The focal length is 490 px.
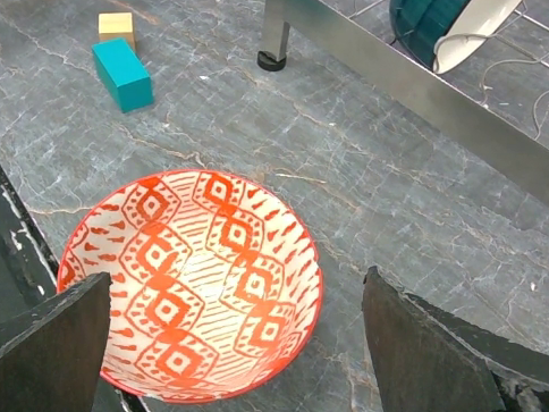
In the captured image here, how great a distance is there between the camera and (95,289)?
12.6cm

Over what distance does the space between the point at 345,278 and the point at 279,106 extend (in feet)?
0.48

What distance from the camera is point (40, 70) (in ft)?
1.20

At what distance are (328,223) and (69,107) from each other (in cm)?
20.1

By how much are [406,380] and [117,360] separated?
0.15 metres

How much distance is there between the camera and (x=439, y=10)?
11.56 inches

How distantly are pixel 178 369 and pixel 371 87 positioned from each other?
26.8cm

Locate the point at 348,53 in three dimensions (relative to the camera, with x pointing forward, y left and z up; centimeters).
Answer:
(32.7, -4.8, 9.9)

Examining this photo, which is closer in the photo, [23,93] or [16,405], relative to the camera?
[16,405]

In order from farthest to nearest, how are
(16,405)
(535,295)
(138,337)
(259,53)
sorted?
(259,53) → (535,295) → (138,337) → (16,405)

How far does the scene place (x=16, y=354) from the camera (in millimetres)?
82

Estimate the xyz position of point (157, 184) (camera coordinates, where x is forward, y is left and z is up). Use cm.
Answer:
(24.7, 6.0, 1.1)

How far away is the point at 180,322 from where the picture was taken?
0.25m

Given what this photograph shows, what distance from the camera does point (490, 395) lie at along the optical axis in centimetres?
7.4

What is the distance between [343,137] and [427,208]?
0.08 m

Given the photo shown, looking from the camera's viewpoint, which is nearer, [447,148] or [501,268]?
[501,268]

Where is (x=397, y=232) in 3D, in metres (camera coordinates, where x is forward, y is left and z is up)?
(0.314, -0.077, -0.017)

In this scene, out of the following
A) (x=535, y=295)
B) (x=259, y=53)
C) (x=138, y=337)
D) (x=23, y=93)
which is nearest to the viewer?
(x=138, y=337)

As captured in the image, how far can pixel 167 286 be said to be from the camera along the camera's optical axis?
25.9 centimetres

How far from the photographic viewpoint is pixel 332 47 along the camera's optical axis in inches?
13.19

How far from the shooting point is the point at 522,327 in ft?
0.93

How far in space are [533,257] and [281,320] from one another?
0.18 m

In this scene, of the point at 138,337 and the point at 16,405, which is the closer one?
the point at 16,405
